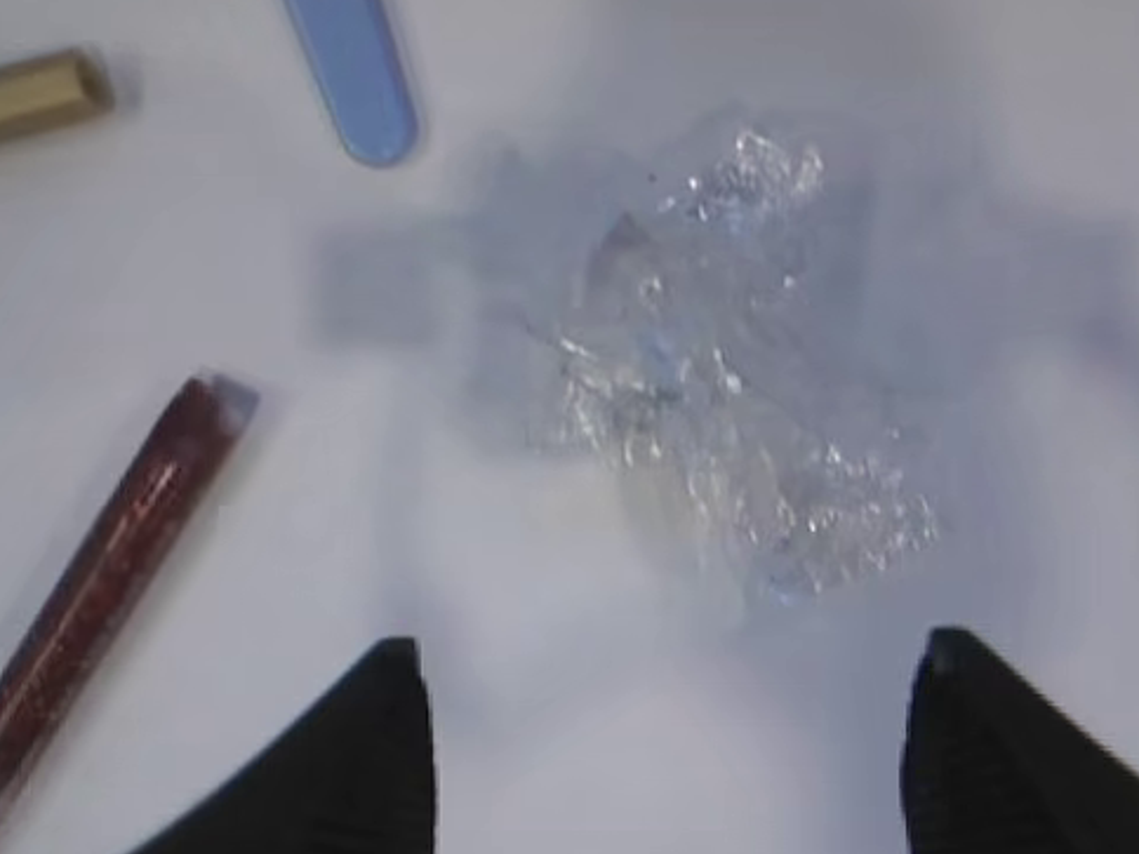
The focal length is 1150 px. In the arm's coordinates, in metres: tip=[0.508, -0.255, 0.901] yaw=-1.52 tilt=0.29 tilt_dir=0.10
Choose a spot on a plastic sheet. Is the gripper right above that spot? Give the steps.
Plastic sheet: pixel (709, 398)
Where the gripper would land: (662, 470)
Gap right in the image ≈ 0.010 m
Gap up in the image ≈ 0.015 m
Image right, in the arm's axes = (cos(yaw), sin(yaw)) = (cos(-1.52), sin(-1.52)) = (0.051, -0.999)
Image up, in the arm's axes = (-sin(yaw), cos(yaw)) = (0.999, 0.051)
Move = gap right × image right + gap up × image up = 0.010 × (0.051, -0.999) + 0.015 × (0.999, 0.051) = (0.015, -0.009) m
Goal = tip + move = (0.508, -0.255) + (0.015, -0.009) = (0.523, -0.264) m
Distance to move = √(0.015² + (-0.009)²) = 0.017 m
Lined up (within 0.02 m)? 0.017 < 0.02, so yes
